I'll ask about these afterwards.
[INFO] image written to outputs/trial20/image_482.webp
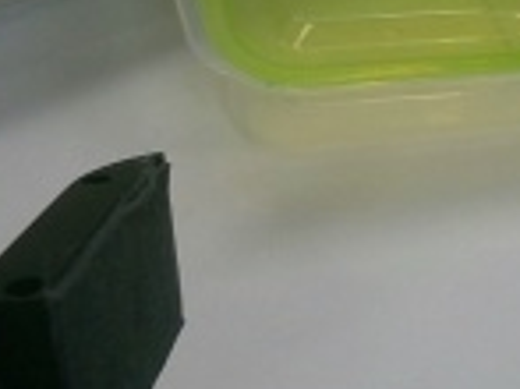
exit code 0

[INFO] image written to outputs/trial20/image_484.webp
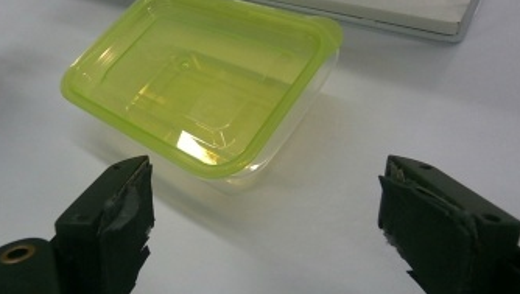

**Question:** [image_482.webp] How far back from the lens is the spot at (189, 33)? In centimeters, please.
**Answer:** 21.1 cm.

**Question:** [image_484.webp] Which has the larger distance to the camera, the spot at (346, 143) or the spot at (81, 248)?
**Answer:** The spot at (346, 143), it's more distant.

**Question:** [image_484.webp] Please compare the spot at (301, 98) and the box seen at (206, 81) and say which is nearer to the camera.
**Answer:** Should be the spot at (301, 98).

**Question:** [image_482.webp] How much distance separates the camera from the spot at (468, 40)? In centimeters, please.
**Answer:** Close to 21.8 cm.

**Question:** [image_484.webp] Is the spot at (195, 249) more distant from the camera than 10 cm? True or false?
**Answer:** true

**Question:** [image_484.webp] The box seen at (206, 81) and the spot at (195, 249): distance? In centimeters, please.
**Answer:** Just about 12.0 cm.

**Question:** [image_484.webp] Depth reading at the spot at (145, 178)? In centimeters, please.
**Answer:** That's 9.4 cm.

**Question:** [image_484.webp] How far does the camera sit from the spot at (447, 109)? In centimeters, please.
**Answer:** I'd say 20.5 cm.

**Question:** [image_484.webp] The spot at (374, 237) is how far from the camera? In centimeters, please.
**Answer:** I'd estimate 17.6 cm.

